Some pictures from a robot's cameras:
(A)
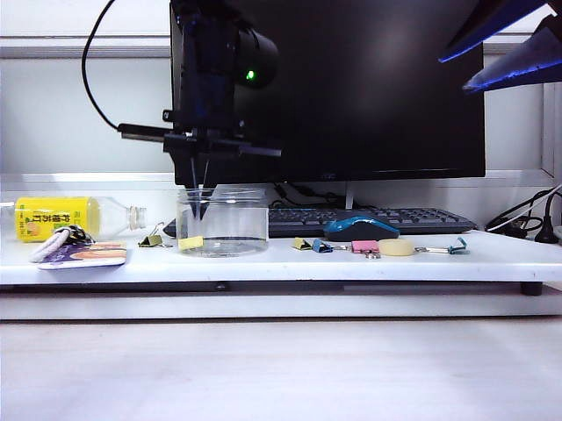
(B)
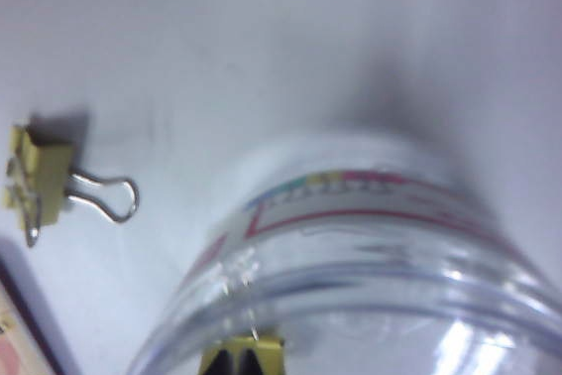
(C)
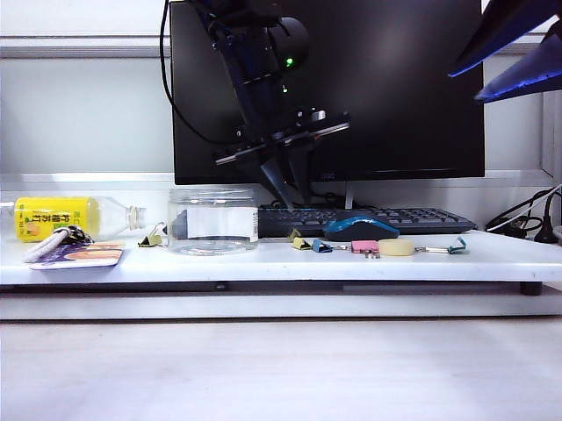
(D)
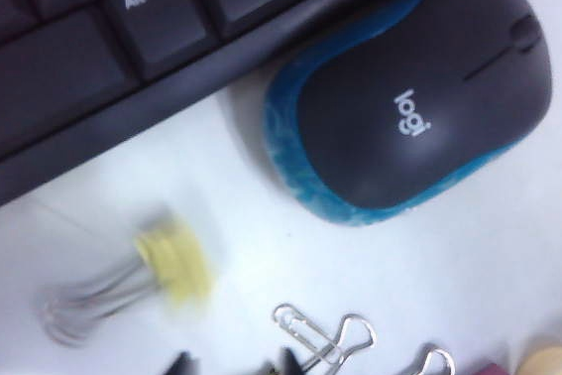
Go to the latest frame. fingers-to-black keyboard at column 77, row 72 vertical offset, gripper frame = 2 inches up
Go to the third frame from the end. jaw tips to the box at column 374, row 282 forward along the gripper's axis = 1 inch
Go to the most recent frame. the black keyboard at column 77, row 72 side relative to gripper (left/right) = left
